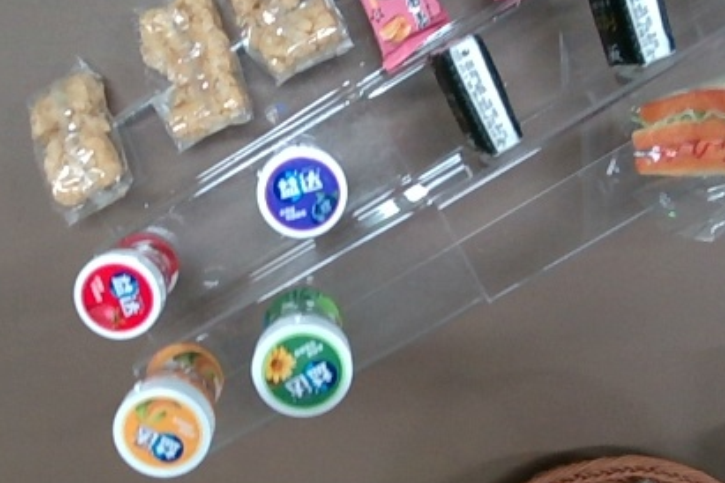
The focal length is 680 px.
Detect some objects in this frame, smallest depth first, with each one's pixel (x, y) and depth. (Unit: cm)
round plastic cup: [302, 367]; 36.7 cm
round plastic cup: [164, 427]; 37.5 cm
round plastic cup: [302, 191]; 40.8 cm
round plastic cup: [119, 295]; 42.2 cm

